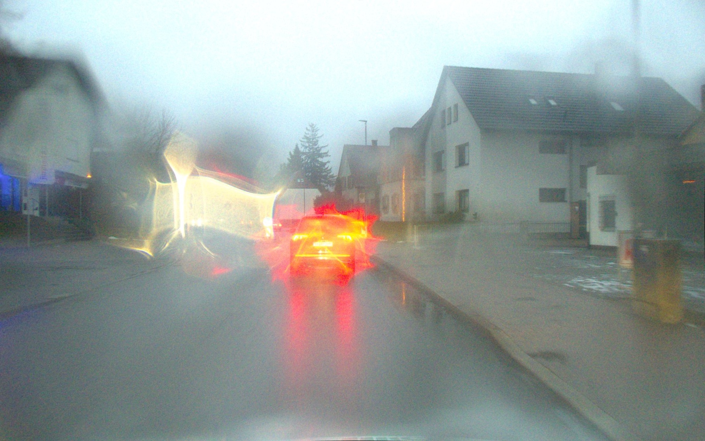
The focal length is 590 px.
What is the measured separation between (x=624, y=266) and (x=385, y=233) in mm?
27113

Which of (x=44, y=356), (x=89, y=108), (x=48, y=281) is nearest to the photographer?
(x=44, y=356)

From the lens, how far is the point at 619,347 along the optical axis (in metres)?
6.79

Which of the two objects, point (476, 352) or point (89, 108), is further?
point (89, 108)

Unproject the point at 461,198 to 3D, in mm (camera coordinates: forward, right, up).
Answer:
(39328, 6838, 1154)

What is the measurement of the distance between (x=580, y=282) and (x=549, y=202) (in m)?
24.2

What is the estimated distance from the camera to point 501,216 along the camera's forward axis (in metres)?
35.5

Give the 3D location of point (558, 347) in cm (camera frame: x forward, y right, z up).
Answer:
(715, 241, -150)

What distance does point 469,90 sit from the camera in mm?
37980

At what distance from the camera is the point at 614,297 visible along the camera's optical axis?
10.4m

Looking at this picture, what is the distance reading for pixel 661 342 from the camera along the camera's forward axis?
22.7 feet

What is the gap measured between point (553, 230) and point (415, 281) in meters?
24.1

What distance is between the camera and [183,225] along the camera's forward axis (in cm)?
5443

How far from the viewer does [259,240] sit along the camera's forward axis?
38681mm

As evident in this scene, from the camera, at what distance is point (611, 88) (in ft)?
135

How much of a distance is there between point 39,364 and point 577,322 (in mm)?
6642

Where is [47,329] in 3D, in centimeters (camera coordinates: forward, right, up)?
(863, -452, -156)

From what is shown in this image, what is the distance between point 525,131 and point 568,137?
2839mm

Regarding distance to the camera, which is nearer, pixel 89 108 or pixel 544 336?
pixel 544 336

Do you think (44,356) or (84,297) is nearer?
(44,356)

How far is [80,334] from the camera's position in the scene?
818cm

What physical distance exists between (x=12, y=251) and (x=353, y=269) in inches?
699

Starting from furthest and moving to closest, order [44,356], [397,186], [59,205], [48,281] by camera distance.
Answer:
[397,186] > [59,205] > [48,281] > [44,356]
